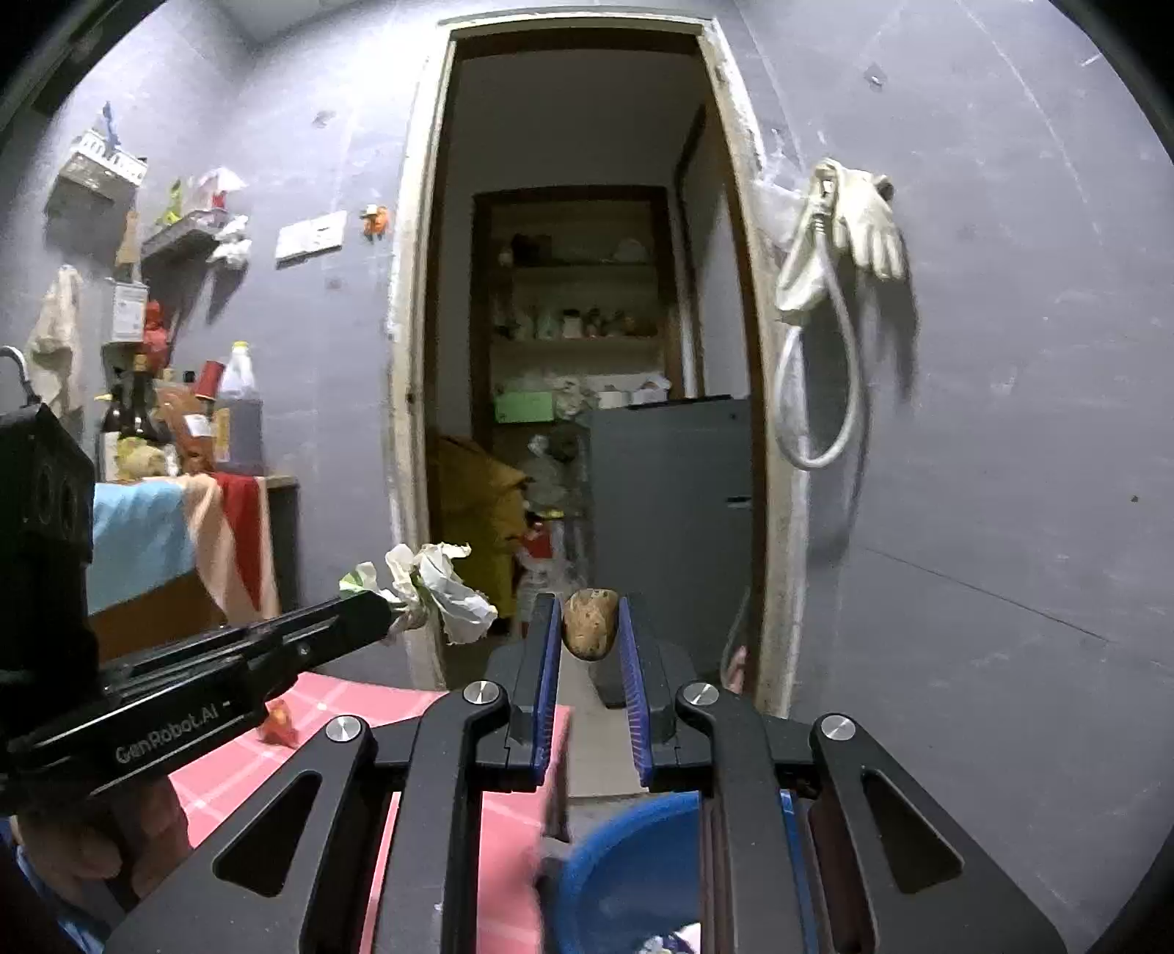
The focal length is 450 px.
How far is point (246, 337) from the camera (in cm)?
72.4
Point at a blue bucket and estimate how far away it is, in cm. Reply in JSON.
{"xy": [632, 867], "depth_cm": 32.5}
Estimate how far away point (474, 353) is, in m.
1.93
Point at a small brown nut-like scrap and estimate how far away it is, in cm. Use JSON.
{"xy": [589, 622], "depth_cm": 11.4}
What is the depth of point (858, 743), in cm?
6.0
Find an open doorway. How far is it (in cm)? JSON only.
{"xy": [588, 368], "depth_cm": 203.7}
